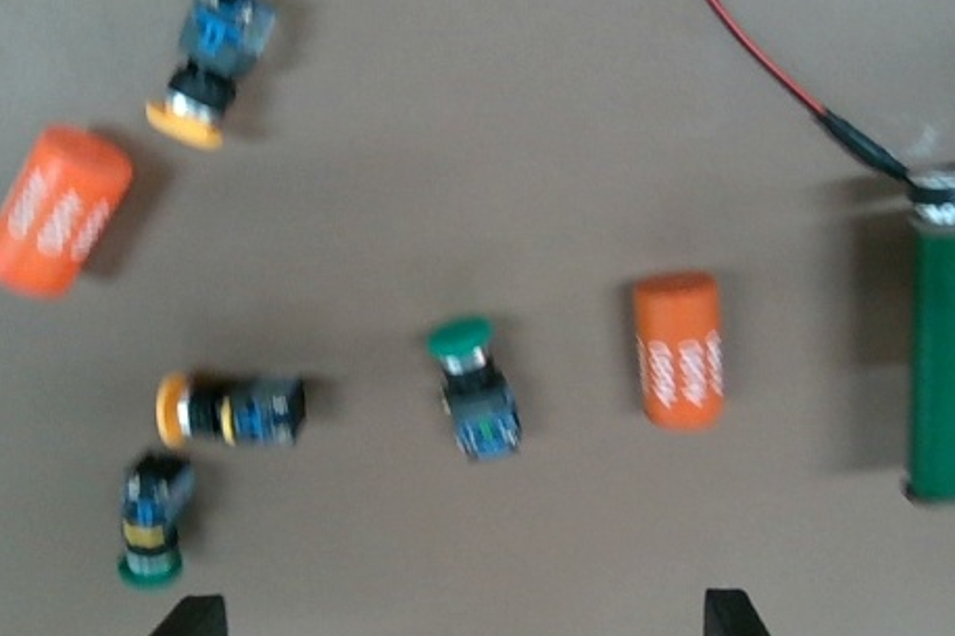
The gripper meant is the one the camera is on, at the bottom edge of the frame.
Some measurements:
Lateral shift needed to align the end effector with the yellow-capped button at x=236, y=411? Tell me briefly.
It comes to 15.2 cm left.
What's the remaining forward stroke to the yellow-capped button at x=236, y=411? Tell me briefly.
Looks like 29.1 cm.
